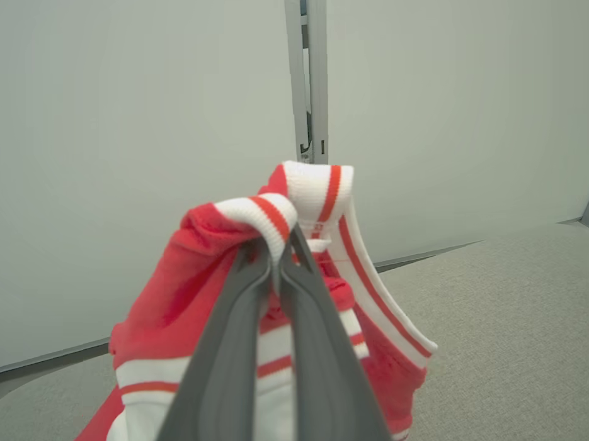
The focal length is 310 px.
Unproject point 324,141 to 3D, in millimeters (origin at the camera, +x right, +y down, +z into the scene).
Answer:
(70, -190, 738)

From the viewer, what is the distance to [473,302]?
47.7 cm

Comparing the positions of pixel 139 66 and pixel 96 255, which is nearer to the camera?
pixel 139 66

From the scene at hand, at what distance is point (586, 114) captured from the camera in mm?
935

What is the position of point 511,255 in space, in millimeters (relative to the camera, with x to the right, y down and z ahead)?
(380, 61, 573)

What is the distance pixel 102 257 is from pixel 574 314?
2.869ft

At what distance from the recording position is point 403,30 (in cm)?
66.5

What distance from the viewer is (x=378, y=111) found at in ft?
2.432

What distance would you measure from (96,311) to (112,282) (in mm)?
105

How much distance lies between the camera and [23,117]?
1.643ft

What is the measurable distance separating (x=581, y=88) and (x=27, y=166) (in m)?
1.388

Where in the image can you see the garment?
(303, 202)

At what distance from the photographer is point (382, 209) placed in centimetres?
89.8

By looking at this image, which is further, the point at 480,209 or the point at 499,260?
the point at 480,209

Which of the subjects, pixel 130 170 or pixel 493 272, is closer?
pixel 493 272

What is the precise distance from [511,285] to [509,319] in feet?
0.258

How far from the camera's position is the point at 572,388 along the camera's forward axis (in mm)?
364

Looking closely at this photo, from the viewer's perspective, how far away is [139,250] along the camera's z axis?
71.0cm
